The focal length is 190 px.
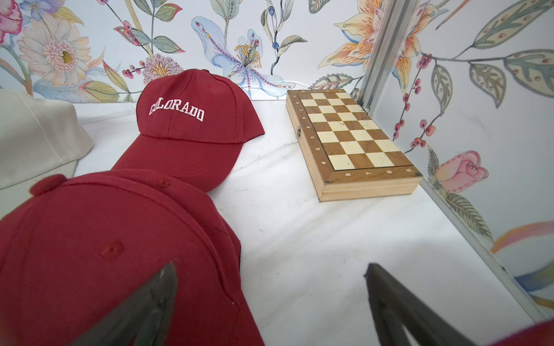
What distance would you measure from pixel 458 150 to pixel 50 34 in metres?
0.727

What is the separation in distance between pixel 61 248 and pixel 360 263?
214 millimetres

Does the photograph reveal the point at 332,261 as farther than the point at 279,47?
No

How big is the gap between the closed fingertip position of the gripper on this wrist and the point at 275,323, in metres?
0.085

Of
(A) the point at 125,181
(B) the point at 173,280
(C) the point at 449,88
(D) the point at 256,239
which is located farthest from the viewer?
(C) the point at 449,88

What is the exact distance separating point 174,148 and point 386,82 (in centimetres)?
44.6

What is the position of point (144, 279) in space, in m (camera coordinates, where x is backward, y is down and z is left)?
(-0.096, 0.053, 0.062)

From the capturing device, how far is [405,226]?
21.5 centimetres

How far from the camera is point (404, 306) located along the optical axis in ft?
0.228

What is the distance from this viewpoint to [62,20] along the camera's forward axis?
0.354 metres

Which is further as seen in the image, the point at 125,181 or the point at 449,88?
the point at 449,88

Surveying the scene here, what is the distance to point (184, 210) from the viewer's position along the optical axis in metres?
0.129

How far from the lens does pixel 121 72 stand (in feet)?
1.350

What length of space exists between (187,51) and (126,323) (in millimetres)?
455

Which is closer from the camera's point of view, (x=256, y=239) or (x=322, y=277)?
(x=322, y=277)

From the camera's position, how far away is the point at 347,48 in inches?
16.71

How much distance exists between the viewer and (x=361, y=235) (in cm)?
20.6

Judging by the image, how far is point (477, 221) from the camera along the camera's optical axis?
264mm

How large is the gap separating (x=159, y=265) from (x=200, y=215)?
0.042 meters

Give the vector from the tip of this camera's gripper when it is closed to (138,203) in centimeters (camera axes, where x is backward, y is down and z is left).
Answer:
(-1.8, -3.0, 7.8)

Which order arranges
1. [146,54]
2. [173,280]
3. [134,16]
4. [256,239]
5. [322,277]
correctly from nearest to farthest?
[173,280], [322,277], [256,239], [134,16], [146,54]

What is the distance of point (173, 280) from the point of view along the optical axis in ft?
0.306

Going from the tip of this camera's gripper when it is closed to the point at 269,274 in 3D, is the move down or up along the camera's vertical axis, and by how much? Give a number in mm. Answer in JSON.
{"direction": "down", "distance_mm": 41}

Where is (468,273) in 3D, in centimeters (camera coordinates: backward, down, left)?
(-18.2, 9.5, -18.6)

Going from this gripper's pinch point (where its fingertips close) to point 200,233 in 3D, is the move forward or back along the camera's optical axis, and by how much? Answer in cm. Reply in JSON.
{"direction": "forward", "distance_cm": 2.9}

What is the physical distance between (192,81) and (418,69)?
39.0cm

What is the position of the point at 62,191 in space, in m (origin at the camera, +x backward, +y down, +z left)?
(-0.109, 0.014, 0.117)
